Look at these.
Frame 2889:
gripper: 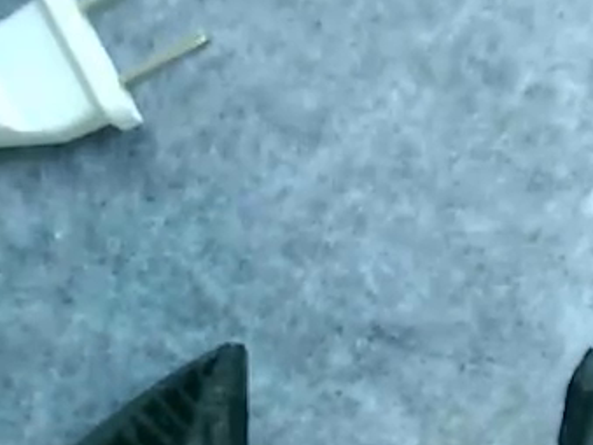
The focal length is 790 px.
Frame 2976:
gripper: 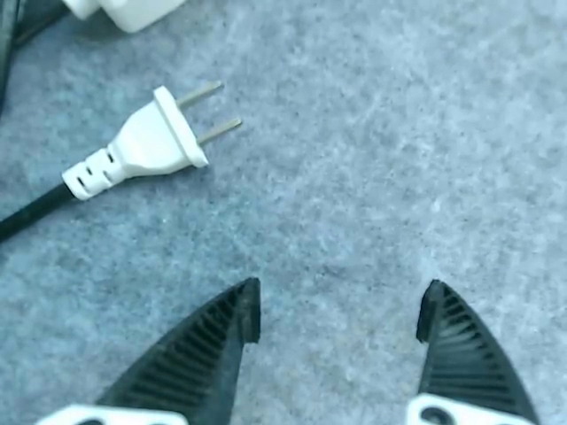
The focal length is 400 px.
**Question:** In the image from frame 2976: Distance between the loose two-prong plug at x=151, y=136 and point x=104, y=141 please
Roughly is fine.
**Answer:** 0.02 m

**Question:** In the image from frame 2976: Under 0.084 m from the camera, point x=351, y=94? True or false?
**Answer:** False

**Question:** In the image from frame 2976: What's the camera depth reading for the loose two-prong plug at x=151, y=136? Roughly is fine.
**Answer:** 0.11 m

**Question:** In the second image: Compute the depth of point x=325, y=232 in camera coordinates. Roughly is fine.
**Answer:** 0.13 m

